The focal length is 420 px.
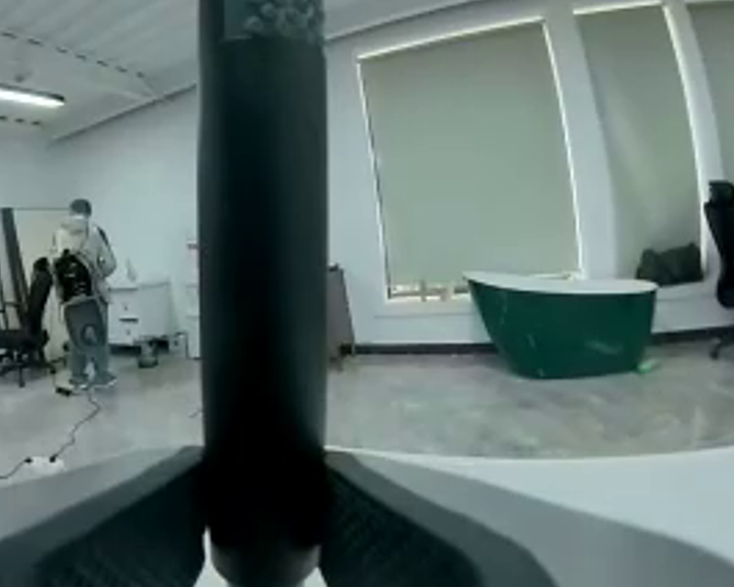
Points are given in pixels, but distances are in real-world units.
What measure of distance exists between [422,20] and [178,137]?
2.643 metres

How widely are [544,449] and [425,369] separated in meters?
1.379

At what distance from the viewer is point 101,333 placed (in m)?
2.999

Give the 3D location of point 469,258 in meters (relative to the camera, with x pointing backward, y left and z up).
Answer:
(-3.622, -0.874, 0.284)

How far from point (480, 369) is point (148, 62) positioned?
396.7cm

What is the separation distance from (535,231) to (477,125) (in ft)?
3.235

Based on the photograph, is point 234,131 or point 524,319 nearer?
point 234,131

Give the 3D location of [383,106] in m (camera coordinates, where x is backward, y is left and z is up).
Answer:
(-3.509, -0.195, 1.630)

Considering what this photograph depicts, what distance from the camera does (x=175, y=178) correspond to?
391.0 cm

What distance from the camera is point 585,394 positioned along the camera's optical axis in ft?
8.374

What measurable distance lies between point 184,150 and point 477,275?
3060 millimetres

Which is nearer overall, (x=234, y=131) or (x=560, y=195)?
(x=234, y=131)

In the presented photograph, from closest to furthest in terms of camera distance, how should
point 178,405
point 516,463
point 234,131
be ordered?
point 234,131, point 516,463, point 178,405

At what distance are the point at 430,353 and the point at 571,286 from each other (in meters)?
1.295

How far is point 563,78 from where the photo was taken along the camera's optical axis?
3089 mm

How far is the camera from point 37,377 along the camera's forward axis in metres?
3.177

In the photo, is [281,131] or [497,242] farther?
[497,242]

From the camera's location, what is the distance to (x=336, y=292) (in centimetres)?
345.5

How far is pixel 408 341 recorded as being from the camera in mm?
3708

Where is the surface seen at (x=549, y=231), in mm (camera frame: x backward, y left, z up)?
(-3439, -1515, 483)

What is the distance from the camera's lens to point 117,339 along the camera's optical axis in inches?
154.22

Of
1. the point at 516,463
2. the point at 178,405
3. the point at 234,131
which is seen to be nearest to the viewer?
the point at 234,131

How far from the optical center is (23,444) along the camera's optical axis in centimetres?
196.9
